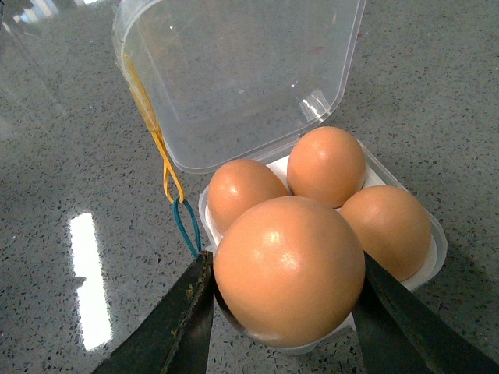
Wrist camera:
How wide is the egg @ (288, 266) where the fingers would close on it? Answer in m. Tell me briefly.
Measured across, the egg @ (288, 266) comes to 0.039 m.

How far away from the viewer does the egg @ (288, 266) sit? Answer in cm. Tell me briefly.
Relative to the camera, the egg @ (288, 266) sits at a depth of 7.4 cm.

